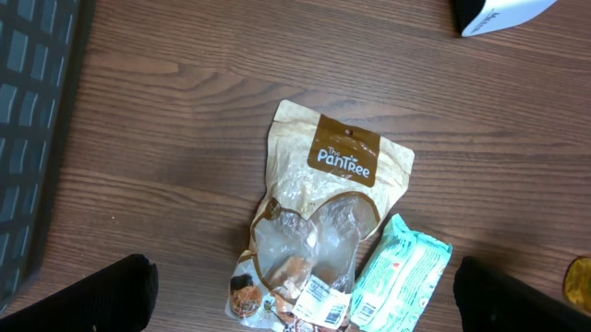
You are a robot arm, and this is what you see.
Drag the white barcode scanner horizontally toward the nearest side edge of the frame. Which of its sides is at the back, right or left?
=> left
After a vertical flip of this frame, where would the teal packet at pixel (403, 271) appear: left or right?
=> right
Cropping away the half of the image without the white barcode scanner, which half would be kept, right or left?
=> right
